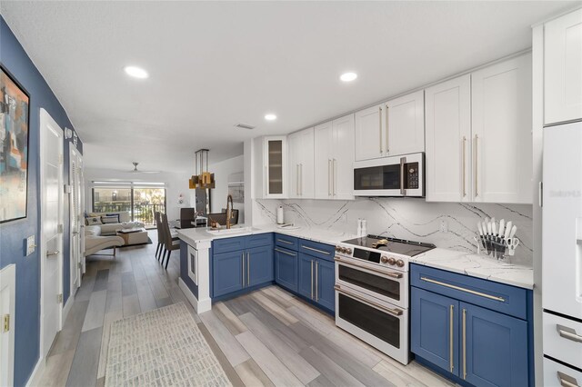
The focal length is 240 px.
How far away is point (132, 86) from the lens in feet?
7.13

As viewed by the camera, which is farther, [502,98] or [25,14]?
[502,98]

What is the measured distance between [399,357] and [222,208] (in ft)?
20.8

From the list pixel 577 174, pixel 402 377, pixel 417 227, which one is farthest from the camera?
pixel 417 227

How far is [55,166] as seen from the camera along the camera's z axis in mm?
2449

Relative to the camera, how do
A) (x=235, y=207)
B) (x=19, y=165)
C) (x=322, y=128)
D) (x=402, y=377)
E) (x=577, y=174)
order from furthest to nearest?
(x=235, y=207)
(x=322, y=128)
(x=402, y=377)
(x=19, y=165)
(x=577, y=174)

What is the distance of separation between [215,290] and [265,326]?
2.96 ft

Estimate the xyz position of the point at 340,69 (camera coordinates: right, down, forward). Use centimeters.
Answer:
(40, -100, 192)

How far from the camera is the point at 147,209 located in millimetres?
10539

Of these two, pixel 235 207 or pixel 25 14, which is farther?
pixel 235 207

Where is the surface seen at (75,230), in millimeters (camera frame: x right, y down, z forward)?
(-3165, 540, 3484)

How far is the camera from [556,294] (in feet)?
4.23

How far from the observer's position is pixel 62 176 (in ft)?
8.64

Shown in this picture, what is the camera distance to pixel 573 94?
1333 mm

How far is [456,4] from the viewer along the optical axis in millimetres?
1281

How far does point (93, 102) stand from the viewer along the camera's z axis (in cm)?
255

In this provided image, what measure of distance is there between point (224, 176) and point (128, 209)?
5522mm

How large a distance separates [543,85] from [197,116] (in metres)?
3.15

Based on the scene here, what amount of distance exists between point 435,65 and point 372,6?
93 centimetres

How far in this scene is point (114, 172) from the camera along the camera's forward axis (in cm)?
941

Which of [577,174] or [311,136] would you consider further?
[311,136]

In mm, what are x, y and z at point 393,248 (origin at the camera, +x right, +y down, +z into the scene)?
(1007, 541, 2340)

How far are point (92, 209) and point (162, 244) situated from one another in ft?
19.7
